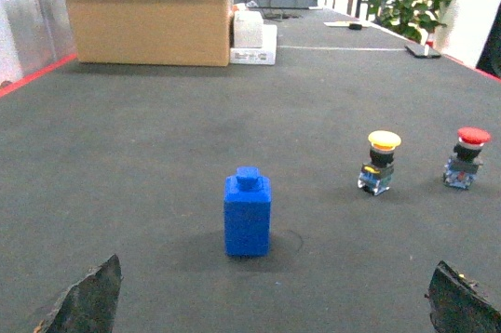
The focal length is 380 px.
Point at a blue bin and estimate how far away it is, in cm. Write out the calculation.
Location: (247, 193)
Opposite edges: (247, 166), (247, 255)
Size in the image = 255 - 166 = 89 px
True size ≈ 9.4 cm
Distance from the camera = focal length · true size / size in the image = 380 · 9.4 / 89 = 40.1 cm
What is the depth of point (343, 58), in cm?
126.8
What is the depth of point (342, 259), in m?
0.398
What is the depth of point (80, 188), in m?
0.519
